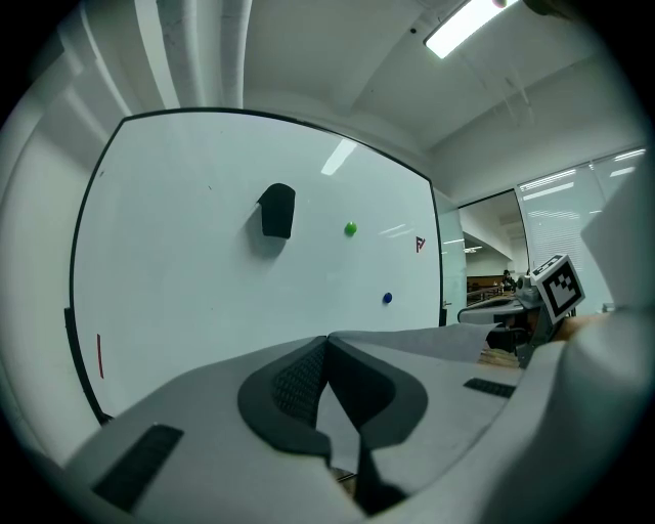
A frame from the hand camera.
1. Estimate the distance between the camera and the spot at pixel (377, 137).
166.2 cm
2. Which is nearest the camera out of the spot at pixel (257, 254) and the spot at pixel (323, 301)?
The spot at pixel (257, 254)
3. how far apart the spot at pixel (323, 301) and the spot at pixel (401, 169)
55.7 cm
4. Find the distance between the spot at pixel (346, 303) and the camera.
36.5 cm
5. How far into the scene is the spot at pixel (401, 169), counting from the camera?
50.7 cm
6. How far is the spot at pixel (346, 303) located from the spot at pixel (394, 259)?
20.4 cm
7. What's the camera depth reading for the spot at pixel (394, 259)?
44.2 cm
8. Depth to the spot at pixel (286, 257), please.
31.8 cm
